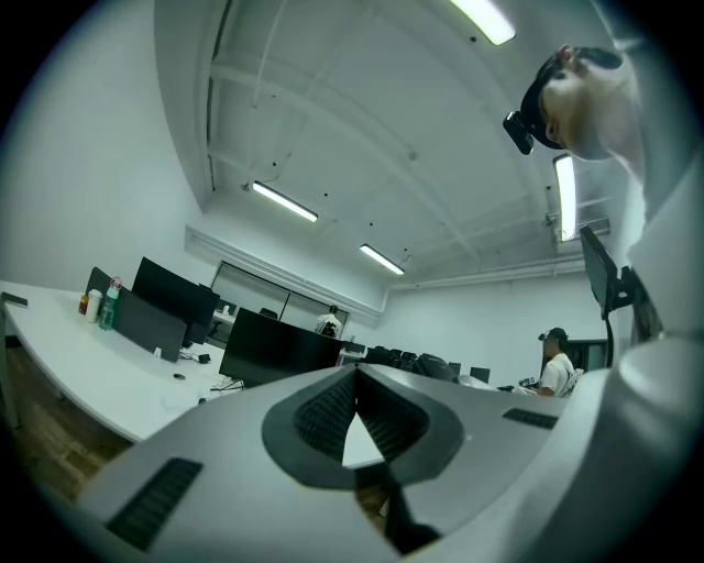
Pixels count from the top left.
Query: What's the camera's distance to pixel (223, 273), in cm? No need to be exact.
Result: 324 centimetres.
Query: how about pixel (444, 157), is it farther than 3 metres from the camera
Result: No.
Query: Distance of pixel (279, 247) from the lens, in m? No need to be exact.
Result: 3.53 metres.
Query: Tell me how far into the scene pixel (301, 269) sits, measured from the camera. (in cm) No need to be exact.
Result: 370 centimetres.
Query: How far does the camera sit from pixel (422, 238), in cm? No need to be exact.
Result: 317 centimetres.
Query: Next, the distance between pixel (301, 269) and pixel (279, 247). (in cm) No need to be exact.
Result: 71 centimetres.
